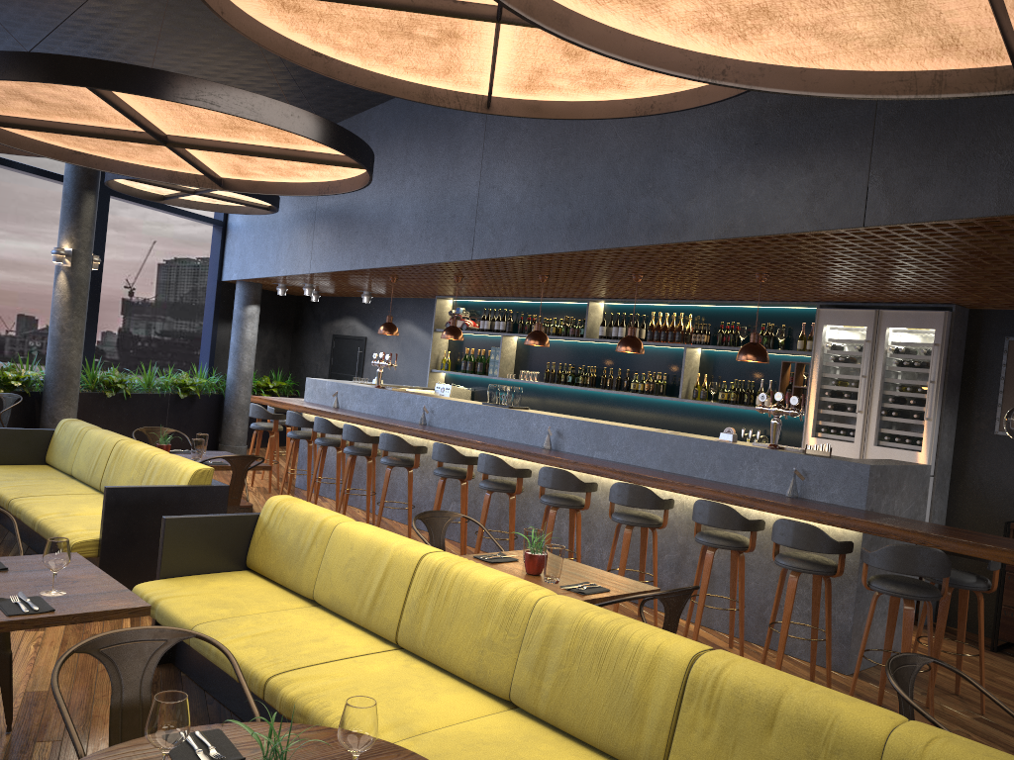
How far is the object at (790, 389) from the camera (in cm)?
846.4
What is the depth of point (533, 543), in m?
4.629
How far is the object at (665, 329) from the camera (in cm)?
955.2
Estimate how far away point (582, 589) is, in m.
4.215
